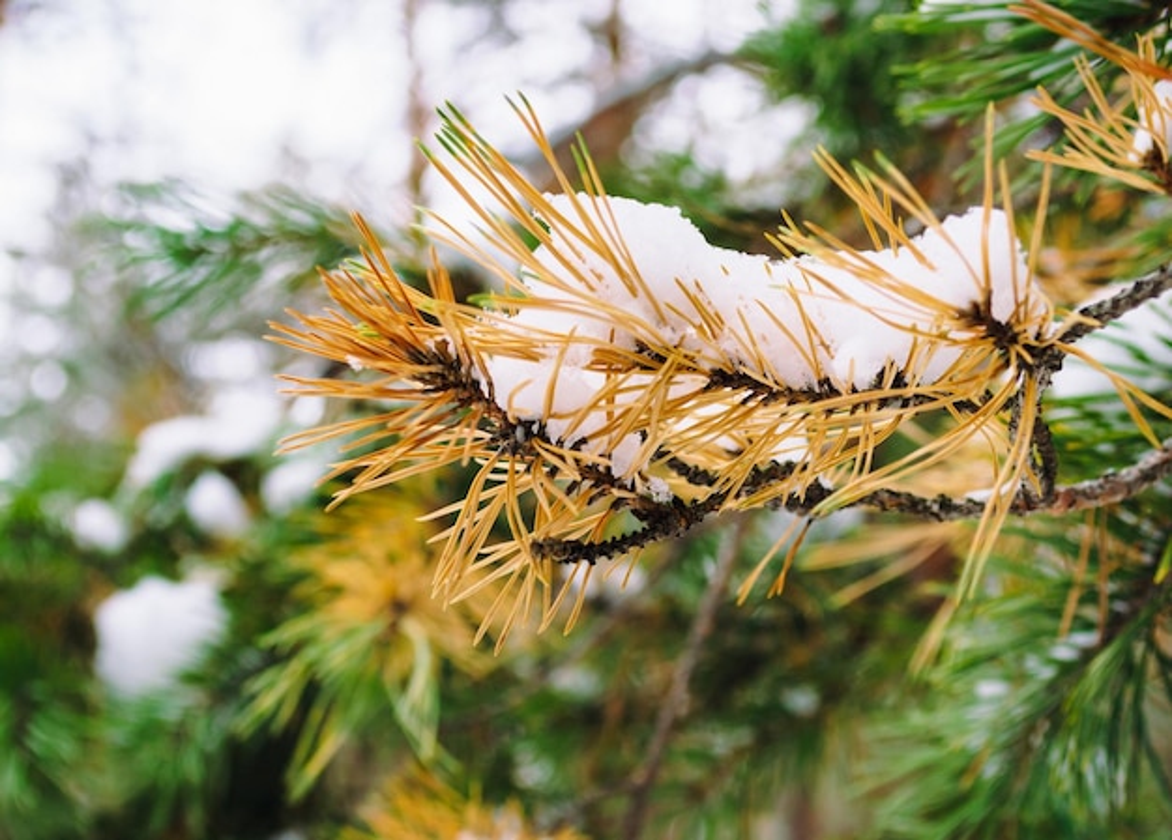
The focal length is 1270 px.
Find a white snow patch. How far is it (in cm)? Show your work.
Location: (742, 313)
Edges: (489, 358), (1034, 285)
Size in pixels = √((1034 − 489)² + (358 − 285)²) = 550 px
Actual size ≈ 14.5 cm
Distance from the camera = focal length × actual size / size in pixels = 1270 × 14.5 / 550 = 33.5 cm
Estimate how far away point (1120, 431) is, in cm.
48.4
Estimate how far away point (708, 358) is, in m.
0.333
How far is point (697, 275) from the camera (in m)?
0.340
